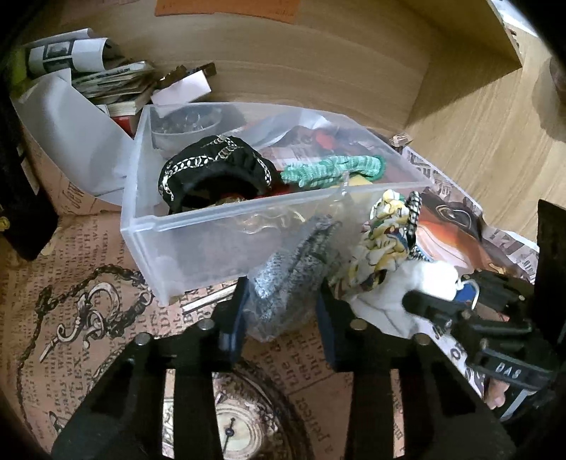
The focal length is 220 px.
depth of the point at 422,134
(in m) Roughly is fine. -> 0.37 m.
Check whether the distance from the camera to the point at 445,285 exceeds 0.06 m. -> Yes.
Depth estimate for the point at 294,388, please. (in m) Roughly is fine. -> 0.10 m.
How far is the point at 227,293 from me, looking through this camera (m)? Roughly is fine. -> 0.14 m.
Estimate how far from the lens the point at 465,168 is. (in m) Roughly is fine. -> 0.29 m.
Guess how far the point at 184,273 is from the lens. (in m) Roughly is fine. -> 0.11 m.
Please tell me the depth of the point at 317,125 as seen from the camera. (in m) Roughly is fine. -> 0.28 m.
